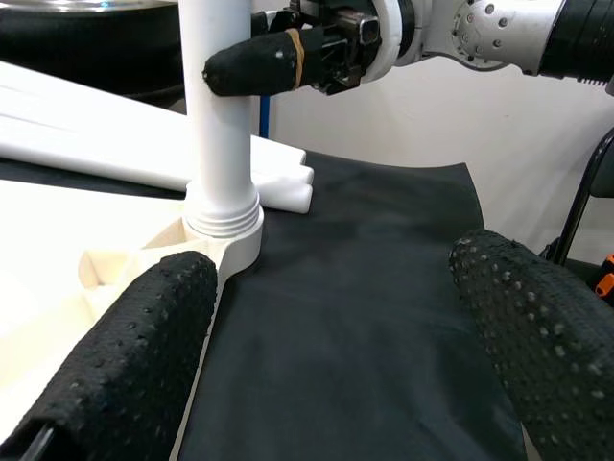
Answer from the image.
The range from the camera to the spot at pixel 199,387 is 9 inches.
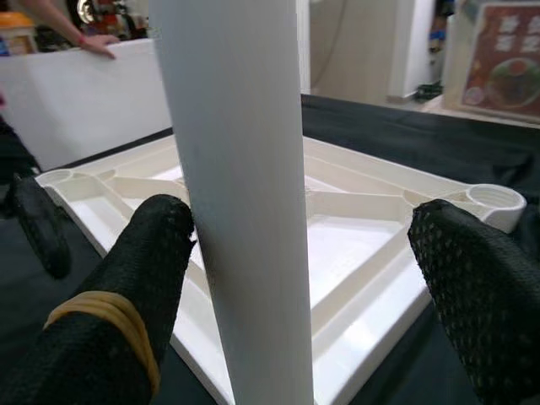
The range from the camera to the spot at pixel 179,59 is 3 inches.
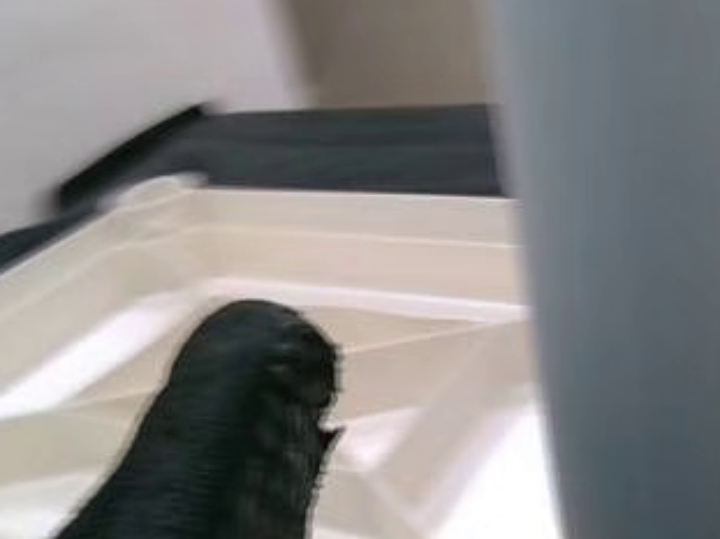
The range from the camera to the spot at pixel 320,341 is 4 inches.
